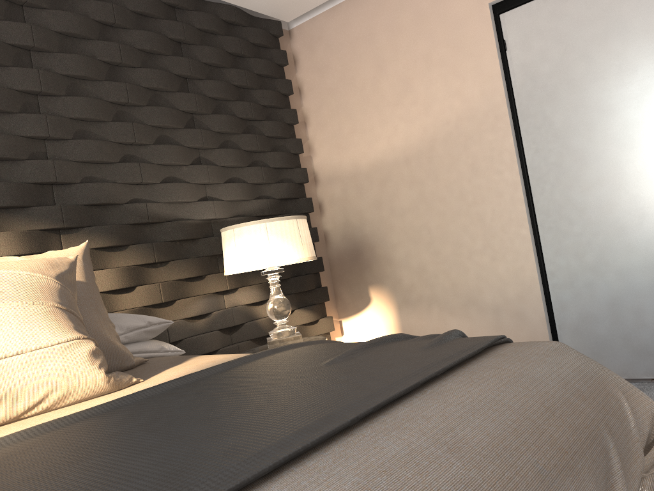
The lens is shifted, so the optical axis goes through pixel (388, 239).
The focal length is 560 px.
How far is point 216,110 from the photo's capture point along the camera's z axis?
324 cm

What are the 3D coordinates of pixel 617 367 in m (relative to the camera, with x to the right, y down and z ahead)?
(1.18, 0.66, 2.89)

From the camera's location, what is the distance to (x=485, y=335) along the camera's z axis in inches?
128

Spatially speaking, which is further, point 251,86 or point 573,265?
point 251,86

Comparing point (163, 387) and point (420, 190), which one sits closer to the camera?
point (163, 387)

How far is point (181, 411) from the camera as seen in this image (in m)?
1.02

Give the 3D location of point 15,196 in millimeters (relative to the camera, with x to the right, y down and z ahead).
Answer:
(-1515, -176, 2281)

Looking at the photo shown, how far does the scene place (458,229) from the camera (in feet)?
10.8

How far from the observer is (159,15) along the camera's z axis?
118 inches

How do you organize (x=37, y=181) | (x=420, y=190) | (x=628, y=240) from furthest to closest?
1. (x=420, y=190)
2. (x=628, y=240)
3. (x=37, y=181)

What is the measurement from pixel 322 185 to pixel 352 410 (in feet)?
10.1

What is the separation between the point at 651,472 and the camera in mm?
1218

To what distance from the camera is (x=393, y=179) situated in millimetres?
3533

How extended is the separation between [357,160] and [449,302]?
1102 millimetres

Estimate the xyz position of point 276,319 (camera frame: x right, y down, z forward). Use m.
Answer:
(-0.56, 0.40, 2.80)

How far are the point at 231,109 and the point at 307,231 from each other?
1.03 metres

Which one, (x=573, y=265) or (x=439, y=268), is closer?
(x=573, y=265)

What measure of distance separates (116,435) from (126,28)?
253cm

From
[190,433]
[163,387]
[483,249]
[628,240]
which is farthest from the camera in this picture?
[483,249]

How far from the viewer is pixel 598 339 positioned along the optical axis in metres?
2.93

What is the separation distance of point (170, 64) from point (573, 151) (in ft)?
7.18

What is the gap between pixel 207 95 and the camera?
3181 millimetres

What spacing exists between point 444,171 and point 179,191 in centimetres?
148
